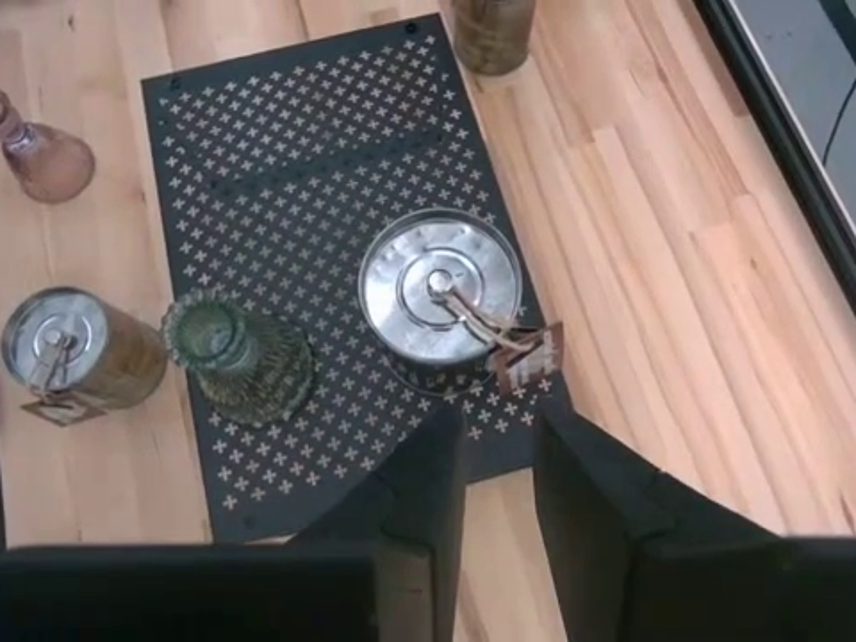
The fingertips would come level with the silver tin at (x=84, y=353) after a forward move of 271 millimetres.
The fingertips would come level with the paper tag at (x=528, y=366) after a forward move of 156 millimetres.
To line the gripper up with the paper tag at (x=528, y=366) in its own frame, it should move 29 millimetres right and 60 millimetres down.
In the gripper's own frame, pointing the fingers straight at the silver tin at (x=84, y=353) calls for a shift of 263 millimetres left and 104 millimetres down.
